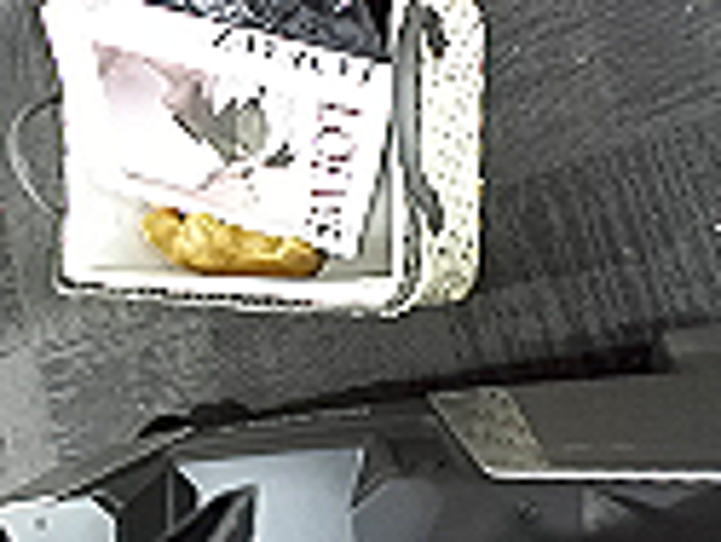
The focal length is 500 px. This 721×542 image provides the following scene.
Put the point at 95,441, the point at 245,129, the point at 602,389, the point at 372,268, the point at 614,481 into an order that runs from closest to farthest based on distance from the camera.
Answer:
the point at 614,481, the point at 602,389, the point at 245,129, the point at 372,268, the point at 95,441

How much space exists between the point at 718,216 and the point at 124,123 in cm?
50.1

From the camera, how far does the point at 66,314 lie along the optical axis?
775mm

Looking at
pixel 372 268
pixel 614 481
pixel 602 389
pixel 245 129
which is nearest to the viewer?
pixel 614 481

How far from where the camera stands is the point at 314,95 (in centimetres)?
36.4

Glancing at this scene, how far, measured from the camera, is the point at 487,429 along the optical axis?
285 mm

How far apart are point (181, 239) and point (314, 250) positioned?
0.136 metres

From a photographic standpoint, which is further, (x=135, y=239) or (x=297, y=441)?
(x=135, y=239)

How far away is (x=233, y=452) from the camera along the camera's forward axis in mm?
373

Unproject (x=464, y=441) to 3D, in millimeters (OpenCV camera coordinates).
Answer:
(57, 93, 277)

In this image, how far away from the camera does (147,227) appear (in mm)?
530

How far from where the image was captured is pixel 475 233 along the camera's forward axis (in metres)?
0.479

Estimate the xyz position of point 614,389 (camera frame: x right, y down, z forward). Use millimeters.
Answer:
(147, 68, 295)

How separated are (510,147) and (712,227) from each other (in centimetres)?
18.0

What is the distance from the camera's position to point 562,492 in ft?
0.724

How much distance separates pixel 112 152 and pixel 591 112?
0.436m

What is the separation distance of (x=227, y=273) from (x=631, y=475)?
15.43 inches

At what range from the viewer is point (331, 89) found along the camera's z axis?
0.357m

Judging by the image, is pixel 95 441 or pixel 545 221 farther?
pixel 95 441

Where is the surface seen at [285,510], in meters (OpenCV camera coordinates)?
(-0.051, 0.163, 0.339)

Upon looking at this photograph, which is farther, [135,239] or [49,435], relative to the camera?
[49,435]

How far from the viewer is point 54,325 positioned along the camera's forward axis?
2.588ft

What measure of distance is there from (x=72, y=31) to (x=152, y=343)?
0.435 metres
